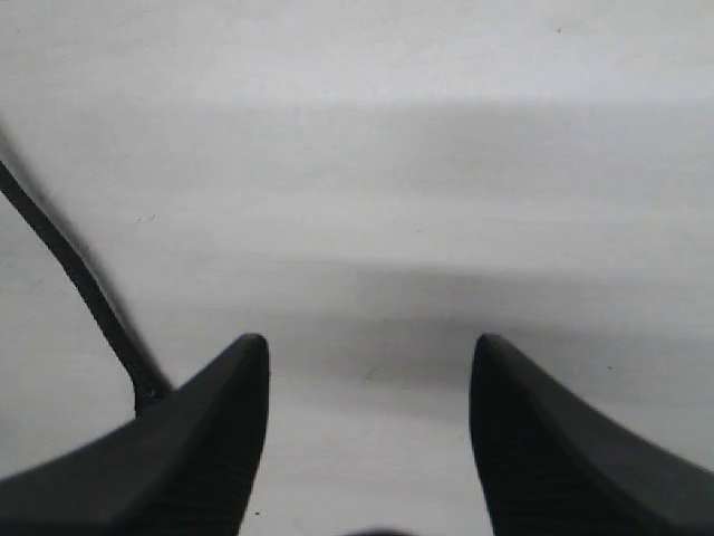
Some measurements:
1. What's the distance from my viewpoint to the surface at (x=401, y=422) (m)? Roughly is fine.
0.21m
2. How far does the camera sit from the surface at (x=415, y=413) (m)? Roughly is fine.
0.20m
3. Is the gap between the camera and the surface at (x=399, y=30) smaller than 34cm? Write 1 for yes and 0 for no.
1
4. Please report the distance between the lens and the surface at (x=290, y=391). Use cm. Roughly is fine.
21cm
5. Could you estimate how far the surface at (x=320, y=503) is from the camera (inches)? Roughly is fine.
9in
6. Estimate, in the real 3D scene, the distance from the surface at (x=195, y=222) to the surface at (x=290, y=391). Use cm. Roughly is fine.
7cm
